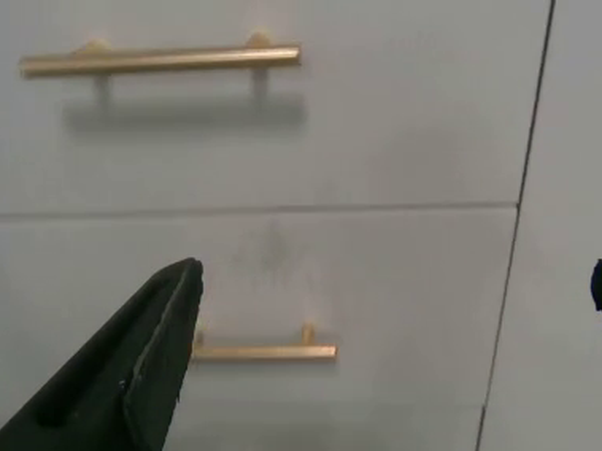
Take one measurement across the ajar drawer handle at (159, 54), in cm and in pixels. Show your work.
Real size ≈ 15.4 cm
Edges: (19, 62), (300, 48)
Apparent size = √((300 − 19)² + (62 − 48)²) = 281 px
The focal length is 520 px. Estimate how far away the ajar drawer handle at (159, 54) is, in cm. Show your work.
Distance = focal length × real size / apparent size = 520 × 15.4 / 281 = 28.5 cm
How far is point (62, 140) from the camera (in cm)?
33.5
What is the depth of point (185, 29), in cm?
29.2
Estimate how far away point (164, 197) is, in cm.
36.7
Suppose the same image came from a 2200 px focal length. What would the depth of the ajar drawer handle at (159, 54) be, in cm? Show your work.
Distance = focal length × real size / apparent size = 2200 × 15.4 / 281 = 120.6 cm
